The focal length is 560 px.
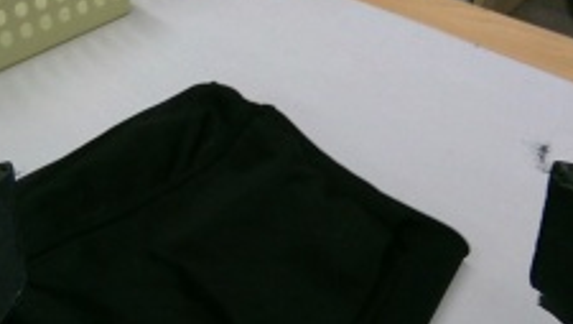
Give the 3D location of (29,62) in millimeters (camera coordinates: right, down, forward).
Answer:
(-177, -68, 362)

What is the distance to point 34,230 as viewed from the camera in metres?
0.23

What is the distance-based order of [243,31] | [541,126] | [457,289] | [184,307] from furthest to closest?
1. [243,31]
2. [541,126]
3. [457,289]
4. [184,307]

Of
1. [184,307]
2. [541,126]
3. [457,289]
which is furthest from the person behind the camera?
[541,126]

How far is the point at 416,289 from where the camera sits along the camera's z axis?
23.6cm

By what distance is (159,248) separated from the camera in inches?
9.29

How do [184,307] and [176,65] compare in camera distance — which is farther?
[176,65]

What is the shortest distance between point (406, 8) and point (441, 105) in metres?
0.16

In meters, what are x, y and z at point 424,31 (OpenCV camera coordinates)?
(0.098, -0.094, 0.411)

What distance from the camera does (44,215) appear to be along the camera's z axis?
0.23 meters

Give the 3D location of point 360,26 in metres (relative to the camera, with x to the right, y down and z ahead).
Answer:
(0.053, -0.100, 0.412)

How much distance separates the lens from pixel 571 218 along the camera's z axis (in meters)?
0.09

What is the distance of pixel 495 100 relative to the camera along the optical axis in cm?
35.1

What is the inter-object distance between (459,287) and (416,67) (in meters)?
0.17

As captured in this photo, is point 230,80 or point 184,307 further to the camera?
point 230,80

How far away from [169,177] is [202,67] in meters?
0.13

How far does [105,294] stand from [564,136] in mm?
263

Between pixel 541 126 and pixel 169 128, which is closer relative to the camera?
pixel 169 128

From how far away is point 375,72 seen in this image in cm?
37.0

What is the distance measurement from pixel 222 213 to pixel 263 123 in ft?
0.18

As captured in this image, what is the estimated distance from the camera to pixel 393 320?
0.23 metres

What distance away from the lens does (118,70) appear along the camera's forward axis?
0.36m

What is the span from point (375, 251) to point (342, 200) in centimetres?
2.7
